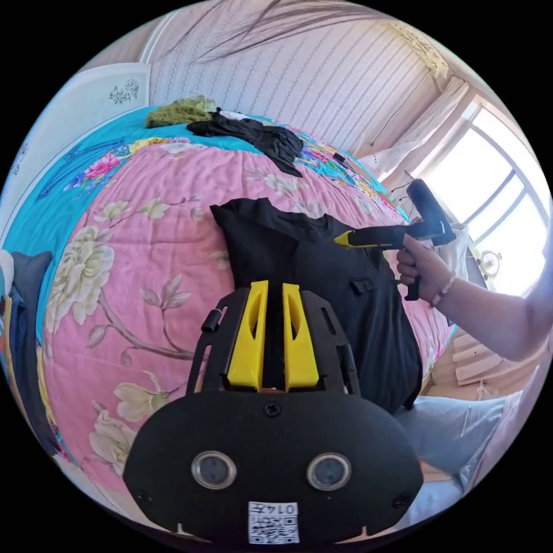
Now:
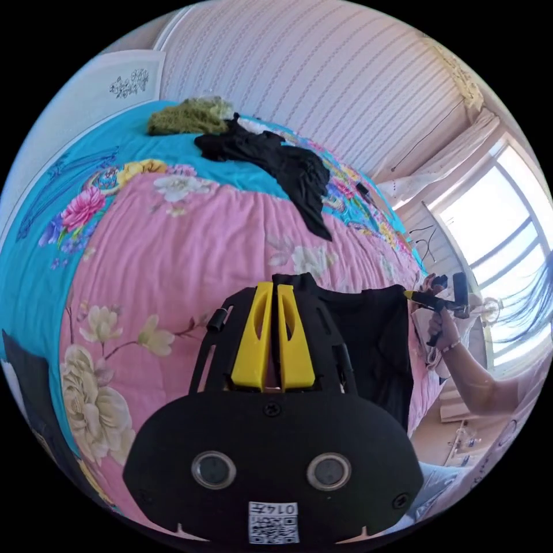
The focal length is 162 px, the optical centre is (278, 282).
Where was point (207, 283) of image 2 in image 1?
[198, 183]
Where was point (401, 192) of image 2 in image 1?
[383, 163]
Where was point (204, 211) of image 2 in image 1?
[197, 155]
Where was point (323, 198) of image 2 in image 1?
[296, 158]
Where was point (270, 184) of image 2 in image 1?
[248, 147]
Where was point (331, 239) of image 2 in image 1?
[302, 177]
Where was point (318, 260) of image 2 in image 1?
[288, 184]
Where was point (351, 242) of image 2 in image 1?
[323, 182]
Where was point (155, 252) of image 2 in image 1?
[162, 173]
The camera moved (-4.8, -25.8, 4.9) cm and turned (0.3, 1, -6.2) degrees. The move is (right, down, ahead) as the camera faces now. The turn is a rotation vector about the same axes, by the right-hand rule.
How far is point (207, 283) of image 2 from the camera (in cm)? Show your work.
Match in image 1: (198, 183)
Lens distortion: too large to triangulate
Depth by eye ≈ 27.2 cm
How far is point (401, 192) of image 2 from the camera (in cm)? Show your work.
Match in image 1: (383, 163)
Lens distortion: too large to triangulate
Depth by eye ≈ 154.9 cm
